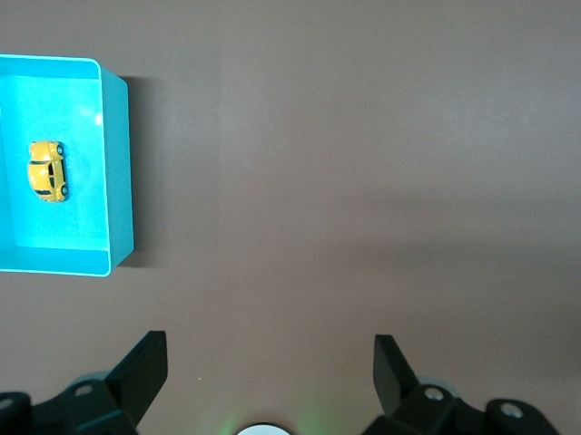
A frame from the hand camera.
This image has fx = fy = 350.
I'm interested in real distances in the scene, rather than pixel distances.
How long would a straight line from the point at (268, 186) to the point at (516, 306) be?
~0.516 meters

From this vantage point, how far off is the point at (516, 306)?
~0.658 meters

Tell me how far it is between the point at (512, 110) and the point at (29, 310).
~0.950 meters

